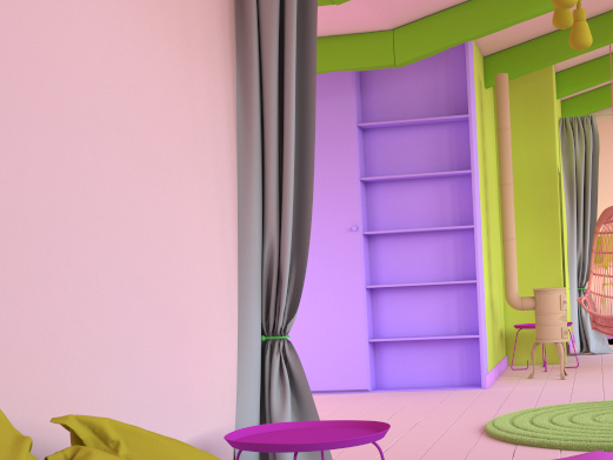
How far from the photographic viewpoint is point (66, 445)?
2972 millimetres

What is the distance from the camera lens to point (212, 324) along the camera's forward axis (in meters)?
4.14

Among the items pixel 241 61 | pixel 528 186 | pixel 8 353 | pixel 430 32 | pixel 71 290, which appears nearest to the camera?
pixel 8 353

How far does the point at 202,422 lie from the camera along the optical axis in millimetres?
3968

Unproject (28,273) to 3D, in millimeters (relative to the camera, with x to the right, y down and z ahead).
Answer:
(-742, 119, 2858)

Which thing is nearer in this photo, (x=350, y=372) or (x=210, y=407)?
(x=210, y=407)

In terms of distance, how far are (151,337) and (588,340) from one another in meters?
9.04

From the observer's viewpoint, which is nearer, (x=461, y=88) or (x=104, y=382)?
(x=104, y=382)

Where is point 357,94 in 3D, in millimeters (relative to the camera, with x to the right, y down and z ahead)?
(448, -1178, 9242)

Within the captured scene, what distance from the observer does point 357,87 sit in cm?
926

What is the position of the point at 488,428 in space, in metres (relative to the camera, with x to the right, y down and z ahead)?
(1.11, 1.21, 6.25)

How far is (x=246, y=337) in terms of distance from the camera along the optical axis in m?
4.41

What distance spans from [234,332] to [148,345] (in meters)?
0.86

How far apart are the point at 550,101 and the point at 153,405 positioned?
8.16 metres

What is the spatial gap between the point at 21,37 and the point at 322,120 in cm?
638

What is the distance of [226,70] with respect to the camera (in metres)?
4.51

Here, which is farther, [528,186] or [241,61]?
[528,186]

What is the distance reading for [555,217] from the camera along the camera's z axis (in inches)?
425

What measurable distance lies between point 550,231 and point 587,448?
5.57 m

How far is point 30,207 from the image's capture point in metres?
2.89

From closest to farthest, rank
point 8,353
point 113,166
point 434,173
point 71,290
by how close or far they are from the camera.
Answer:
point 8,353 < point 71,290 < point 113,166 < point 434,173

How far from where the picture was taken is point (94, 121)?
330cm

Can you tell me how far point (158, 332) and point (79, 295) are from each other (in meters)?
0.56
